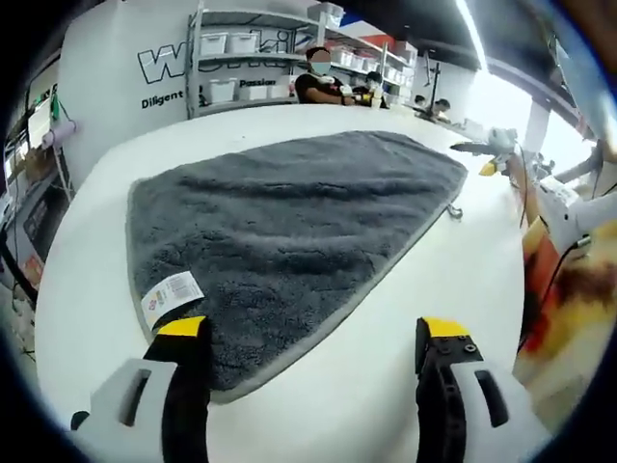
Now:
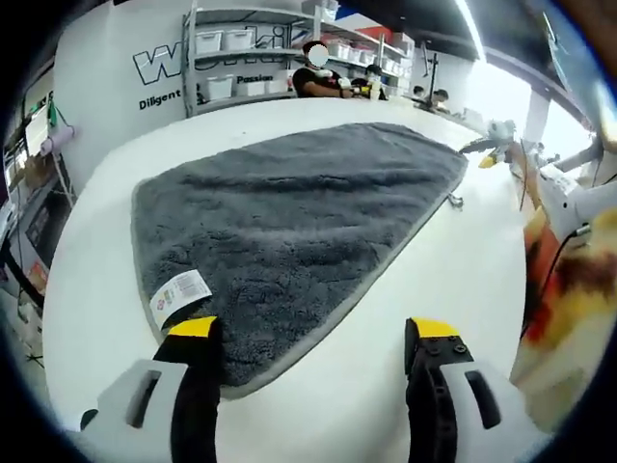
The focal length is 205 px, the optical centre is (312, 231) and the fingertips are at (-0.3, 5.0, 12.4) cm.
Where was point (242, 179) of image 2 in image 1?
[239, 184]
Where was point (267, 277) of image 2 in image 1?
[260, 282]
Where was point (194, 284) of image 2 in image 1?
[186, 285]
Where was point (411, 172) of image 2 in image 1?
[410, 182]
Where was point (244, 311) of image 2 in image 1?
[235, 314]
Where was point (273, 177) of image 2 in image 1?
[270, 183]
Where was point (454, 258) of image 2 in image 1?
[452, 271]
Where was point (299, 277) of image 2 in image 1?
[292, 284]
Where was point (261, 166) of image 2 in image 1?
[258, 171]
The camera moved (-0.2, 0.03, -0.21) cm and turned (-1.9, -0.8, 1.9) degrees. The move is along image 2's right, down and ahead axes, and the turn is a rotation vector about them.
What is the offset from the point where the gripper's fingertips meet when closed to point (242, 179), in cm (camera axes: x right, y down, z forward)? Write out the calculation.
In image 1: (239, 184)
Lens distortion: small
With the camera's turn undone = (239, 184) rotated by (1.9, 0.8, -1.9) degrees = (240, 179)
Parallax in x = 240 − 242 = -2 px, too small to triangulate
Depth ≈ 24.3 cm
Right of the camera ≈ -8.8 cm
Down from the camera ≈ -6.5 cm
Offset = (right, down, depth) − fingertips = (-8.8, -6.5, 24.3) − (-0.3, 5.0, 12.4) = (-8.5, -11.5, 11.9) cm
Between the fingers? no
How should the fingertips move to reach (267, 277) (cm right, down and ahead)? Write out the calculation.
In image 1: (260, 282)
Lens distortion: small
With the camera's turn undone = (260, 282) rotated by (1.9, 0.8, -1.9) degrees = (265, 276)
Parallax in x = 265 − 267 = -2 px, too small to triangulate
Depth ≈ 14.9 cm
Right of the camera ≈ -3.4 cm
Down from the camera ≈ 3.5 cm
Offset = (right, down, depth) − fingertips = (-3.4, 3.5, 14.9) − (-0.3, 5.0, 12.4) = (-3.1, -1.5, 2.5) cm
Between the fingers? no
